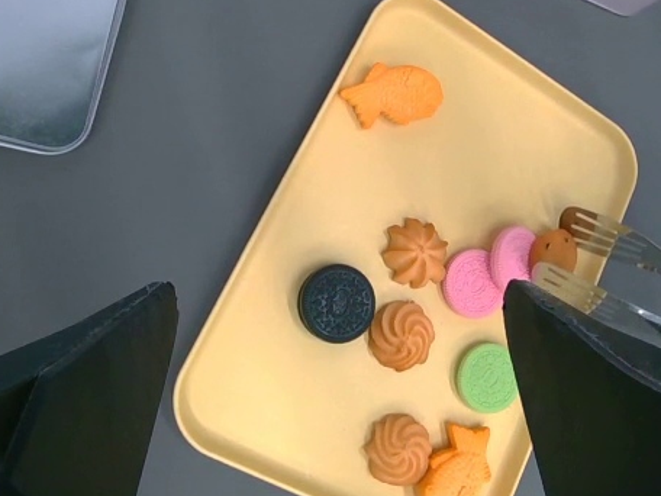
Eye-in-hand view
Q1. If the black cookie seen at x=335, y=295 and the pink cookie seen at x=470, y=293 were packed in a box in reverse order from how the photo shows them, which side would the black cookie seen at x=335, y=295 be on, right or left?
A1. right

Q2. If this image were a map with north pointing down, which of the speckled orange cookie seen at x=454, y=479 or the pink cookie seen at x=470, y=293 would lie further north?
A2. the speckled orange cookie

Q3. For the shortest reach from an image edge to the pink cookie seen at x=470, y=293, should the arm enter from the right or left edge?
A3. right

Q4. Suppose wrapping paper unrolled sideways across the frame reached the speckled orange cookie seen at x=454, y=479 first and the black cookie seen at x=335, y=295 second. Which edge, left or right, did it start at?
A4. right

Q5. After rotating the image 180 degrees, would the speckled orange cookie seen at x=454, y=479 be shown higher than the pink cookie seen at x=470, y=293?
A5. yes

